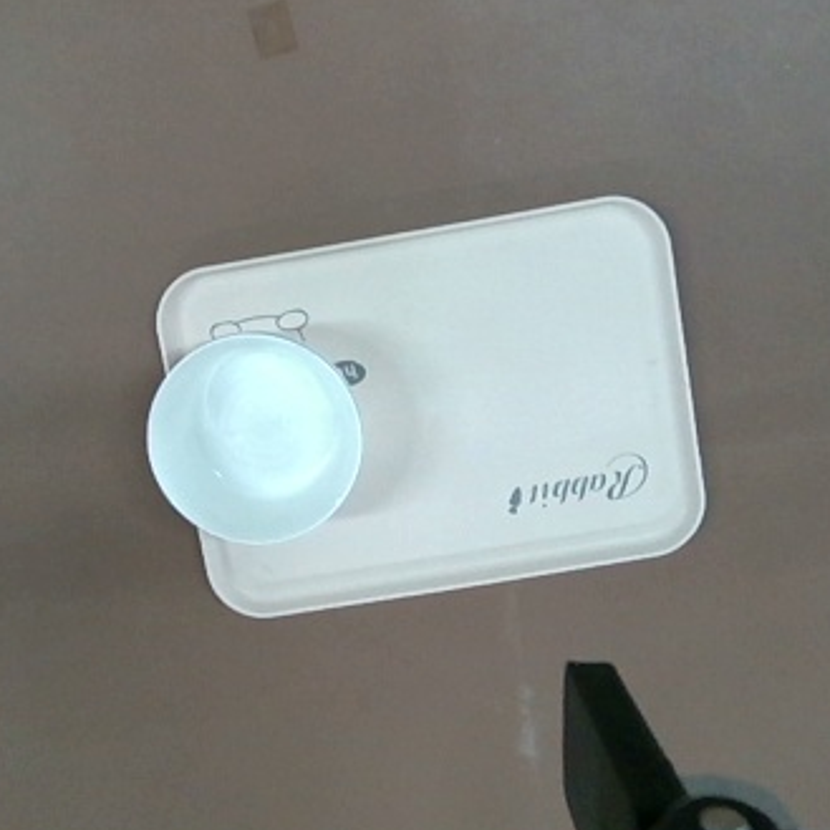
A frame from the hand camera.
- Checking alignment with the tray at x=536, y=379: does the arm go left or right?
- right
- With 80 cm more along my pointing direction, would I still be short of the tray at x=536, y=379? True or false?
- false
